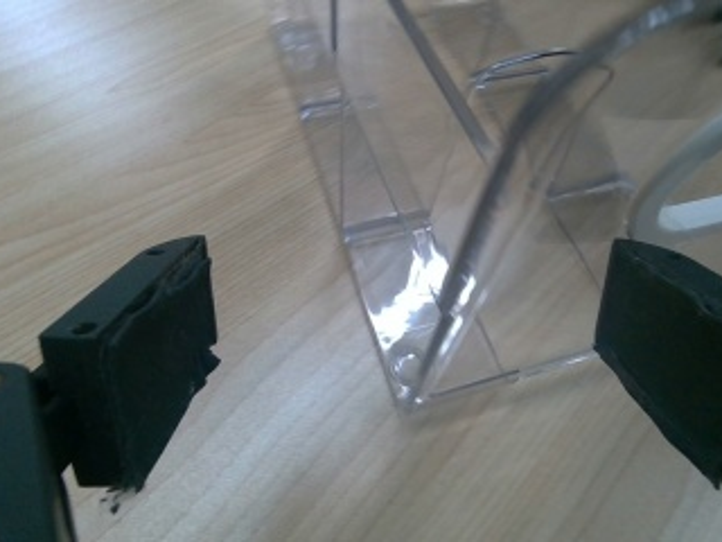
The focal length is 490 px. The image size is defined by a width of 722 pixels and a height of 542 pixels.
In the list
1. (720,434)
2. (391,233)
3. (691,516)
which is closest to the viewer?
(720,434)

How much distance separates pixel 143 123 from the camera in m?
0.239

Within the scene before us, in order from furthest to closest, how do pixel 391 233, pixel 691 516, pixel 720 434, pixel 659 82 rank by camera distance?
pixel 659 82 → pixel 391 233 → pixel 691 516 → pixel 720 434

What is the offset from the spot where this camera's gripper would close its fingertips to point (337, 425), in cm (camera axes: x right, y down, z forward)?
(-1.6, 5.7, 6.0)

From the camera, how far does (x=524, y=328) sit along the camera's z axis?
0.191 metres

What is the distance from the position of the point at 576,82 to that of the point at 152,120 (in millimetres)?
230

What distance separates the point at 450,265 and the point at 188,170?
125 millimetres

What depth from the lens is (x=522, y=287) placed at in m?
0.201

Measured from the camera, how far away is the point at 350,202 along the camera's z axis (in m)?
0.220

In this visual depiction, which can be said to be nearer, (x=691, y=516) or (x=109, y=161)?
(x=691, y=516)

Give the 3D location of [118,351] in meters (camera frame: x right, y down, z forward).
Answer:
(-0.035, 0.011, 0.071)

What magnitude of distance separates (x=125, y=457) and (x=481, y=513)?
0.121 m

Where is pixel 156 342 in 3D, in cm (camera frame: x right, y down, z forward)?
(-3.3, 1.2, 8.1)

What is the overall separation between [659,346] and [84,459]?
3.66 inches

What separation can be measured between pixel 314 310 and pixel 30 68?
204 mm

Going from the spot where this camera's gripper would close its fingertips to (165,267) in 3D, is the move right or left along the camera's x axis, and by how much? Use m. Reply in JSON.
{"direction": "left", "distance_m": 0.043}

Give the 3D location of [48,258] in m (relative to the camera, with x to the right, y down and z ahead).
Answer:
(-0.124, -0.005, 0.197)

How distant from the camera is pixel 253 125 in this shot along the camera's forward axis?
243 mm

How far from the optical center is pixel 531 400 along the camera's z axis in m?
0.175

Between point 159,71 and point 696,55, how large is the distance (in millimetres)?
320

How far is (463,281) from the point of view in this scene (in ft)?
0.660

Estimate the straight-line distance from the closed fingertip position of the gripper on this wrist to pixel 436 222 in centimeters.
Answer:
11.3

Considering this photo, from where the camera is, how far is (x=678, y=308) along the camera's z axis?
0.077 metres

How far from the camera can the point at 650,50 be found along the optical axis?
29.7cm

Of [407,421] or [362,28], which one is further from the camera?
[362,28]

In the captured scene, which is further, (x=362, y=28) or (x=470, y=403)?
(x=362, y=28)

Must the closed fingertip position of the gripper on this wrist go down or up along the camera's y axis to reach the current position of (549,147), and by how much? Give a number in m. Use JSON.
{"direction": "up", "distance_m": 0.058}
